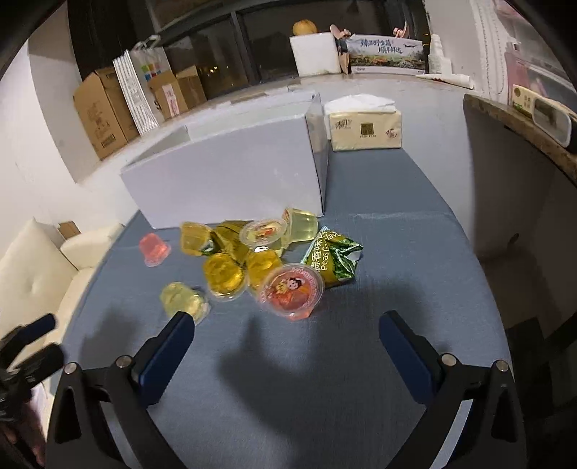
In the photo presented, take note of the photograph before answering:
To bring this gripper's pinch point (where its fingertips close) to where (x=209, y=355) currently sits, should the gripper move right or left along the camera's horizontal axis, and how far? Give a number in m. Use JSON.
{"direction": "left", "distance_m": 0.065}

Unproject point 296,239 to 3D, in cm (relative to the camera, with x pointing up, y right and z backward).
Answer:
(1.0, 1.2, -21.4)

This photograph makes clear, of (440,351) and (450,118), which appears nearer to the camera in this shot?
(440,351)

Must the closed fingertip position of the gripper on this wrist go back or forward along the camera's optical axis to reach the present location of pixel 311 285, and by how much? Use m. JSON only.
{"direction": "forward", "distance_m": 0.033}

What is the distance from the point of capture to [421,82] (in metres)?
0.34

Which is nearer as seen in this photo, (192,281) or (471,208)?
(192,281)

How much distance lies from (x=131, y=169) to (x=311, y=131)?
9.53 inches

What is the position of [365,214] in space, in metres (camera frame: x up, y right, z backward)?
(0.041, 0.094, -0.243)

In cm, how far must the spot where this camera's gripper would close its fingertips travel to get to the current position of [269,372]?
6.0

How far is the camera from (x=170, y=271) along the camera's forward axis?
0.821ft

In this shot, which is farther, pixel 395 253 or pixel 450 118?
pixel 450 118

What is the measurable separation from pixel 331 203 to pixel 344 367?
0.19 m

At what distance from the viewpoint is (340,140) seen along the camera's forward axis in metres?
0.35

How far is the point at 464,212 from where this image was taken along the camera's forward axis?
23.05 inches

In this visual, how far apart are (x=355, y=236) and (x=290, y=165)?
0.323ft

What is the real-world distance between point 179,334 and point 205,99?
110.6 cm

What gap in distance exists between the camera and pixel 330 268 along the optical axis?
16.7 cm

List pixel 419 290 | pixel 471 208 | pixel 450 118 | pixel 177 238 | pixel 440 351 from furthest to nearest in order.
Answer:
pixel 471 208 > pixel 450 118 > pixel 177 238 > pixel 419 290 > pixel 440 351

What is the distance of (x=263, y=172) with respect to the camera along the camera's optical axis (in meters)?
0.22

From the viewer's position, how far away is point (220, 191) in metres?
0.25

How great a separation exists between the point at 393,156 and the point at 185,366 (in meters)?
0.42

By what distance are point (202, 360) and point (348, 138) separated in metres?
0.39

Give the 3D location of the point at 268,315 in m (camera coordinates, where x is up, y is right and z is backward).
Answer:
(-0.056, -0.014, -0.183)

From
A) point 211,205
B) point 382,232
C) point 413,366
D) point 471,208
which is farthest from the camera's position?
point 471,208

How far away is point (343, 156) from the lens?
0.36 metres

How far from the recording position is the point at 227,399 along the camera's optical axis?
137 mm

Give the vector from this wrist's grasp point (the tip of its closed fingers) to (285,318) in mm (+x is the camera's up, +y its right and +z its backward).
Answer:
(-21, -1, -49)
